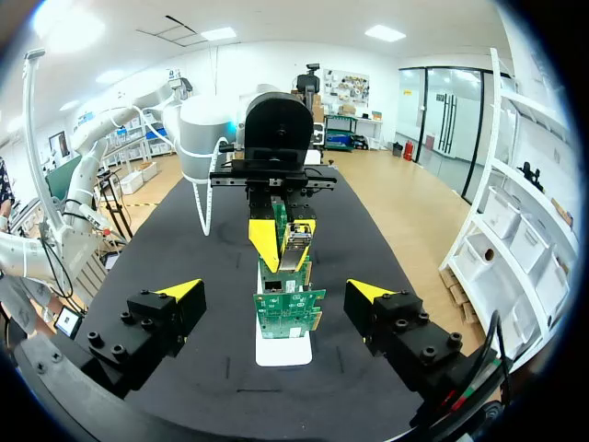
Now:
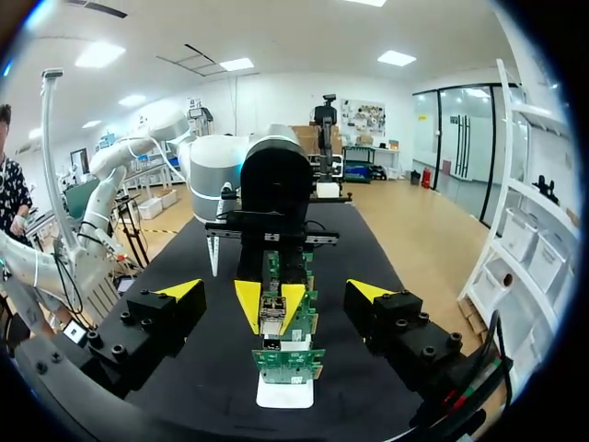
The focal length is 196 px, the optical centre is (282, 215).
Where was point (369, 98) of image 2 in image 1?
[353, 70]
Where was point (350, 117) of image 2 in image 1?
[333, 87]
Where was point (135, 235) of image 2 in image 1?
[118, 210]
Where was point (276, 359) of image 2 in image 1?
[277, 304]
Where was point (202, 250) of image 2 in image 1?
[186, 216]
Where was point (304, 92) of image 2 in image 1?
[286, 61]
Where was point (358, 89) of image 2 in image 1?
[343, 60]
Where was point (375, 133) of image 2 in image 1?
[358, 103]
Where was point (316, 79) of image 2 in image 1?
[300, 48]
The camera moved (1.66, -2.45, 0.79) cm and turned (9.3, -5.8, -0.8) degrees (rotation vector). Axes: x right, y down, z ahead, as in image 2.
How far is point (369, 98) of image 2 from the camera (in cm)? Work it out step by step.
Match in image 1: (353, 70)
Lens distortion: too large to triangulate
Depth ~ 354.6 cm
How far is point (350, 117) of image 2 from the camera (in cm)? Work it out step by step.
Match in image 1: (333, 87)
Lens distortion: too large to triangulate
Depth ~ 377.8 cm
